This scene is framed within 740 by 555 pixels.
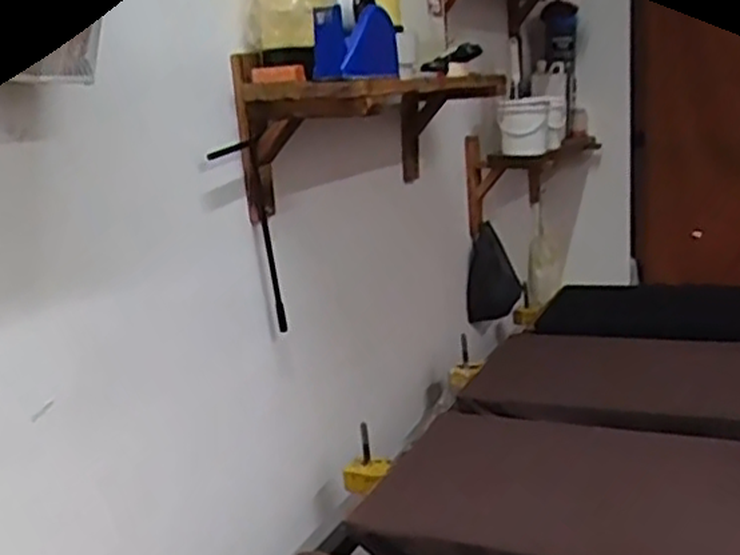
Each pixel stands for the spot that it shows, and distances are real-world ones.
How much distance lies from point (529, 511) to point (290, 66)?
2.989ft

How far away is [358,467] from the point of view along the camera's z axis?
1.304 m

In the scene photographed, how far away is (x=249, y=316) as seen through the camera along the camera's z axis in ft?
3.945

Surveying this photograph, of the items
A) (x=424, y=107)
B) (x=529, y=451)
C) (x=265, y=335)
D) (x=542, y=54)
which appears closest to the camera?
(x=265, y=335)

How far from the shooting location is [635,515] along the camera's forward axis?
4.516 ft

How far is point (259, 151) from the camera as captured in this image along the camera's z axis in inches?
45.04

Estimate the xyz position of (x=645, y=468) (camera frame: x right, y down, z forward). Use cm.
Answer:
(46.9, 32.6, 132.9)

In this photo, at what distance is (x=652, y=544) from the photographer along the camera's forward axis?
1377mm

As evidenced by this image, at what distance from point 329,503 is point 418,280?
0.554 meters

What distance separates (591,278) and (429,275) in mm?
853

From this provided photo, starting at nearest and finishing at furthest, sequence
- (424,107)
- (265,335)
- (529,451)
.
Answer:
(265,335) < (529,451) < (424,107)

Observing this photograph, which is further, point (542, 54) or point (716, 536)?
point (542, 54)

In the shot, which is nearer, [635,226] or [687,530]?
[687,530]

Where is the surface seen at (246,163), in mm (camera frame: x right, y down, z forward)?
(-183, -169, 1157)

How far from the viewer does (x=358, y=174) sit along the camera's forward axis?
5.310 feet

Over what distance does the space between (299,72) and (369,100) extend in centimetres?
12.3

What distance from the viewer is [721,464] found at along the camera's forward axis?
50.20 inches

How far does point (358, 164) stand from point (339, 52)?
1.967ft

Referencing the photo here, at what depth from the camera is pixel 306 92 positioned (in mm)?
1063

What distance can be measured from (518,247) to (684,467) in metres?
1.111

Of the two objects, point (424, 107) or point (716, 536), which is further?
point (424, 107)

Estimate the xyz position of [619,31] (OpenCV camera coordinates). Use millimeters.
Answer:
(676, -669, 2123)

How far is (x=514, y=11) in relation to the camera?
206.6 cm
